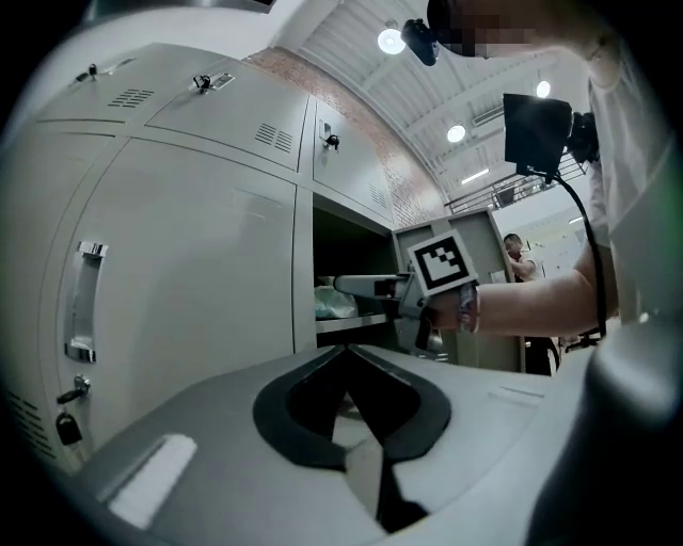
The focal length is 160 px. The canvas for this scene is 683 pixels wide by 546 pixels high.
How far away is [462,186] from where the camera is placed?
4036mm

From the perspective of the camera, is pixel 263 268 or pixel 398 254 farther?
pixel 398 254

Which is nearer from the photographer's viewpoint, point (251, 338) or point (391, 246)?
point (251, 338)

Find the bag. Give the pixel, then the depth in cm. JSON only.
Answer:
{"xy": [332, 305], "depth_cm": 31.4}

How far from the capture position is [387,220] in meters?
0.41

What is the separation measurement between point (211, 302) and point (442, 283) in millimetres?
244

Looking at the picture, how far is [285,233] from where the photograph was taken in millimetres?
204

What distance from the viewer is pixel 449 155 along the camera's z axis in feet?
11.52

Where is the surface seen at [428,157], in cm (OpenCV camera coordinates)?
(243.7, -322.1, 367.3)

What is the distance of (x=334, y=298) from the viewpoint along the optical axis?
32.6 cm

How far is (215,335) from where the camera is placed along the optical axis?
4.79 inches

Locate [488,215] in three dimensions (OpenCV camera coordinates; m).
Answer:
(0.351, -0.133, 0.297)

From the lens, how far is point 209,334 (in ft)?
0.39

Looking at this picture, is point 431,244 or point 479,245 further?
point 479,245

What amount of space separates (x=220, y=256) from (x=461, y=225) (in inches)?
18.52

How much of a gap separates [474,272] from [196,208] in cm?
31.7

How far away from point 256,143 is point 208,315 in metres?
0.26

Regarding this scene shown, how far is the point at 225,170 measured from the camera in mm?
162
